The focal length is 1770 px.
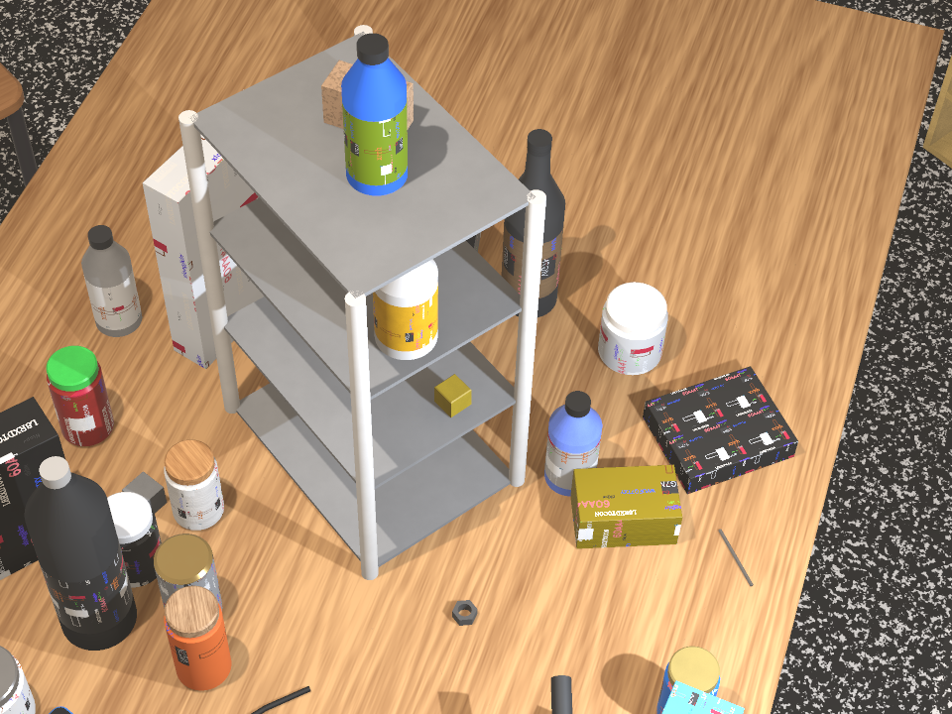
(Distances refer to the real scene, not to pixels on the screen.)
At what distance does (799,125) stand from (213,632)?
118.6 centimetres

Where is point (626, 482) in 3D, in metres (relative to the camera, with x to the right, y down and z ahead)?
(0.180, 0.150, 2.119)

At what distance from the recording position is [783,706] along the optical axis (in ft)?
9.12

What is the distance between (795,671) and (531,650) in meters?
0.90

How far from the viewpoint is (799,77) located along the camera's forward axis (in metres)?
2.64

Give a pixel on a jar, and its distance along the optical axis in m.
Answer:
(193, 485), 2.062 m

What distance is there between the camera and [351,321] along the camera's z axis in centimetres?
171.1

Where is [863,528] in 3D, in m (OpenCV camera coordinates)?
(0.652, 0.288, 2.983)

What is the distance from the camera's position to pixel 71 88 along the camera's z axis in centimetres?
357.9

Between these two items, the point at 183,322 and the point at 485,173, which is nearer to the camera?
the point at 485,173

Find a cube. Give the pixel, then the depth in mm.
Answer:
(452, 395), 2014 mm

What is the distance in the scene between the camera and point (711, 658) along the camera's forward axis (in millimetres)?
1923

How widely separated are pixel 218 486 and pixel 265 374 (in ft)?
0.49

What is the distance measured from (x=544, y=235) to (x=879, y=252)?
20.21 inches

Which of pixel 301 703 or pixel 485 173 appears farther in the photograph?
pixel 301 703

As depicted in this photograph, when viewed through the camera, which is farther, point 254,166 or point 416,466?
point 416,466

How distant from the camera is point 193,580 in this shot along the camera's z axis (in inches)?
77.17

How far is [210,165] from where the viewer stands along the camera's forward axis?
6.784ft

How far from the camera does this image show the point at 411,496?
2168mm
